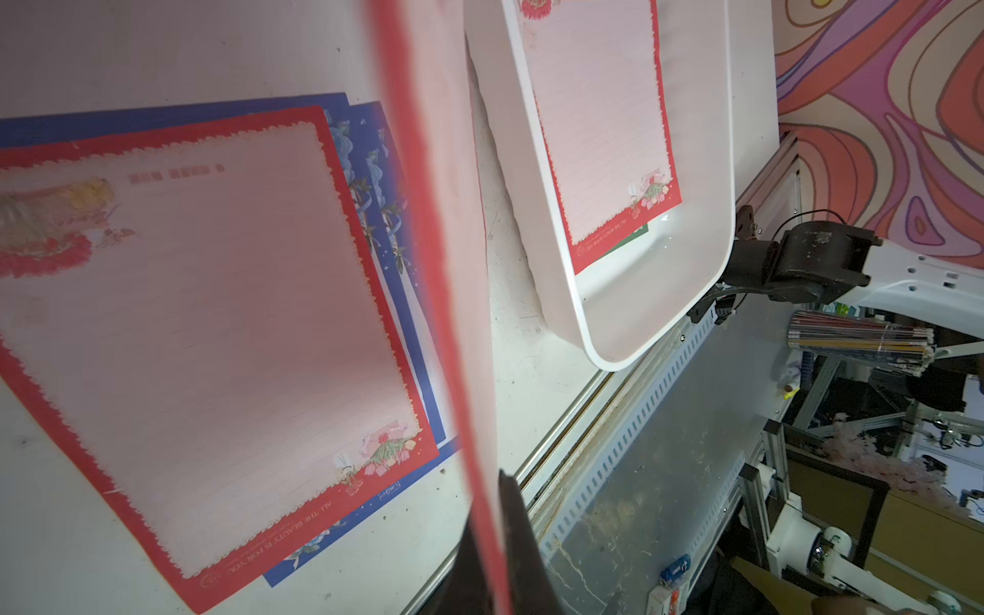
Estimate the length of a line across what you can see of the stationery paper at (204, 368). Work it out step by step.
Actual size ≈ 24.9 cm
Opposite edges: (127, 133), (270, 567)
Size in the image = sqrt((270 - 127)^2 + (567 - 133)^2) = 457 px
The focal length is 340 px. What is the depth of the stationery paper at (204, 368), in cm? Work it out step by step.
Distance = focal length * actual size / size in the image = 340 * 24.9 / 457 = 18.5 cm
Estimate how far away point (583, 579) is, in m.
0.437
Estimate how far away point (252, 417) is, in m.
0.209
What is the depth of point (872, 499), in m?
1.107
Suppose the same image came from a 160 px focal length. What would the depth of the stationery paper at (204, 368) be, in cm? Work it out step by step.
Distance = focal length * actual size / size in the image = 160 * 24.9 / 457 = 8.7 cm
